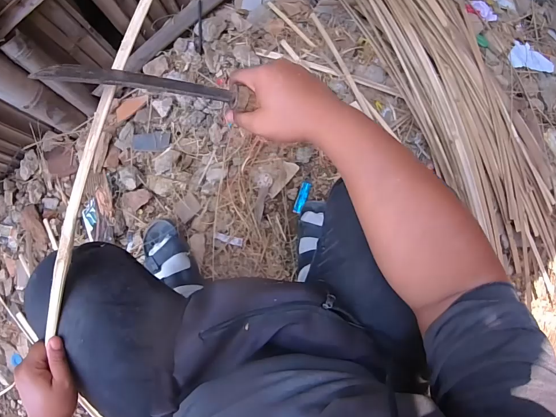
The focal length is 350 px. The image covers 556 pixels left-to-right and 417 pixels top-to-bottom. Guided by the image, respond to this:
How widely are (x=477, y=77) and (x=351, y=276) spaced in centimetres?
65.6

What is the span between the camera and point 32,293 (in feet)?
1.138

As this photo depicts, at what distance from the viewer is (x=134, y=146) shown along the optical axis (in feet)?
2.446

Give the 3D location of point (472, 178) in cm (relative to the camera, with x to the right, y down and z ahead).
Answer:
(45.8, -6.9, 73.3)

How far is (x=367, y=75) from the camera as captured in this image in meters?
0.775

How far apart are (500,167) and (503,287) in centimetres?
56.7

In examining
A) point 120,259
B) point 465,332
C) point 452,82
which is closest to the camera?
point 465,332

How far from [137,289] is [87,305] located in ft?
0.223

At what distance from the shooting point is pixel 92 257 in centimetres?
37.3

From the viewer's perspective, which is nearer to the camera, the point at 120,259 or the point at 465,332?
the point at 465,332

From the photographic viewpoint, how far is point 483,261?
27.9 centimetres

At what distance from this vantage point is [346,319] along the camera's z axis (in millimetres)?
377

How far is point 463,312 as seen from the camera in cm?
26.6

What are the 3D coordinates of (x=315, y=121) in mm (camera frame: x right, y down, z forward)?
(38, -85, 336)

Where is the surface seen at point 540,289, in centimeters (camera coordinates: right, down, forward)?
(71.5, 21.2, 73.7)

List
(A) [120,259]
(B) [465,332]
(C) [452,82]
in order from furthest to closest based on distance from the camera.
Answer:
(C) [452,82] → (A) [120,259] → (B) [465,332]

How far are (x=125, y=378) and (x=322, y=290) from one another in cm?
25.2

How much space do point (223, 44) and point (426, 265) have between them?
69.9cm

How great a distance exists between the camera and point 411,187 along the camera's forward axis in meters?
0.297

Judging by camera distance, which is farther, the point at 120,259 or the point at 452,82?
the point at 452,82

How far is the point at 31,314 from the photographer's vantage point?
1.151 feet

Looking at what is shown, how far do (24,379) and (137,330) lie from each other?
157 mm
